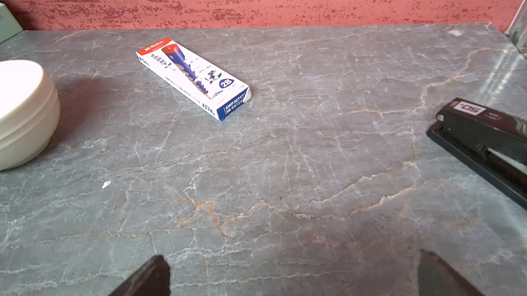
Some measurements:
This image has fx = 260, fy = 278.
[request] For alignment with the cream bowl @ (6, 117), is a rightward move of the end effector required?
[reply] No
[request] How much approach distance remains between the fingertips and the cream bowl? Tell me briefly.
[reply] Roughly 12.3 centimetres.
